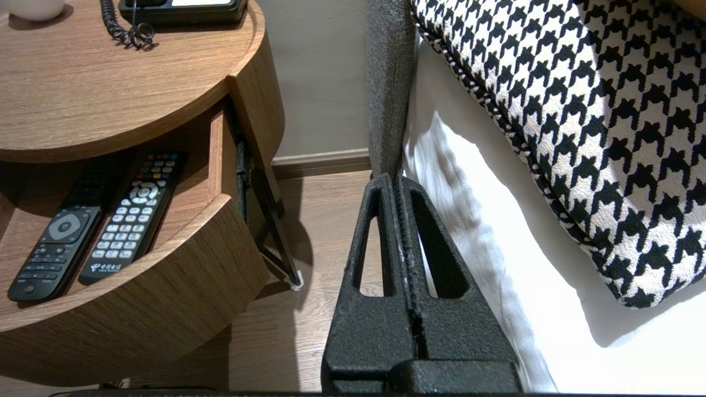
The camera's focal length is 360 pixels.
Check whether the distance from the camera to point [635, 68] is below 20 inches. Yep.
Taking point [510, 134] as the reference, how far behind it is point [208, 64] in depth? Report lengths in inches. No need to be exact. 6 inches.
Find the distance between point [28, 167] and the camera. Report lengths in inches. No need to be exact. 17 inches.
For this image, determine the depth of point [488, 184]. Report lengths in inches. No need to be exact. 12 inches.
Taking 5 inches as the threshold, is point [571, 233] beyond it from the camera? Yep.
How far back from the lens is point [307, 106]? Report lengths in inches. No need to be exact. 35 inches.
